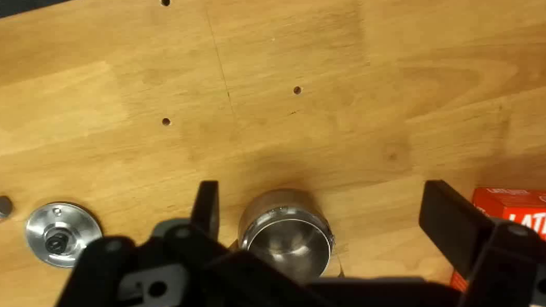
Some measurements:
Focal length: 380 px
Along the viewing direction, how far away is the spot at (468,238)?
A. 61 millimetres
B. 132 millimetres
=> B.
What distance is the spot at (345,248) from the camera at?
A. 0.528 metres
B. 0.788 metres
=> A.
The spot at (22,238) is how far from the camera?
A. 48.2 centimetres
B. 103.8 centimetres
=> A.
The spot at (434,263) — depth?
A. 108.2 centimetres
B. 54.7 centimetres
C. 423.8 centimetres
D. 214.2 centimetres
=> B.
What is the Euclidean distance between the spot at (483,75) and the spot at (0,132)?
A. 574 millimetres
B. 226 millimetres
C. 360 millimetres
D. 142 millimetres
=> A.
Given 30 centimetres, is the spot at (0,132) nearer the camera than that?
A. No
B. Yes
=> A.
